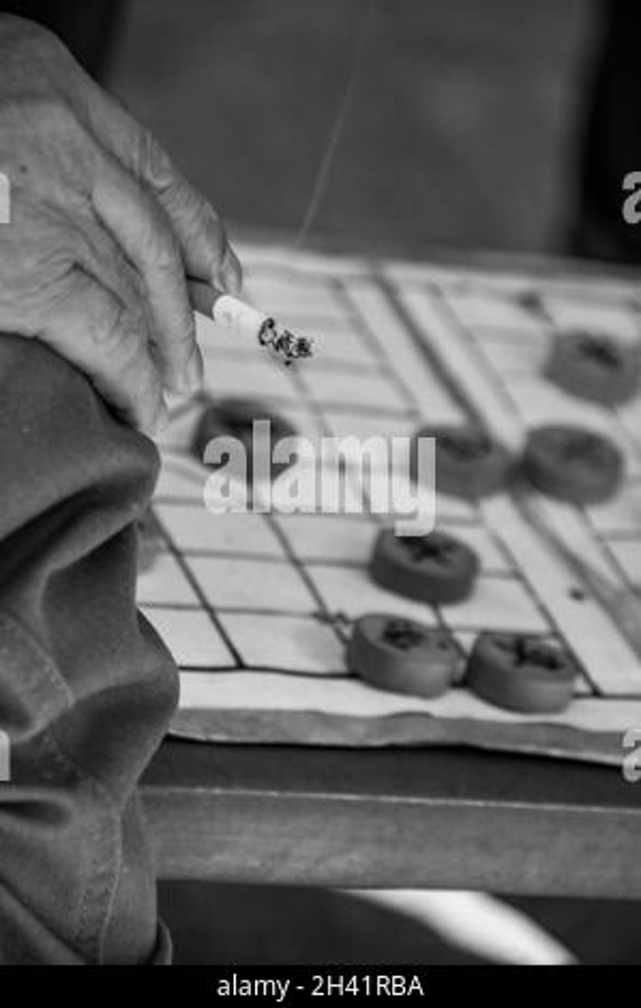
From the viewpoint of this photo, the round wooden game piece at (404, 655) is 42 inches away.
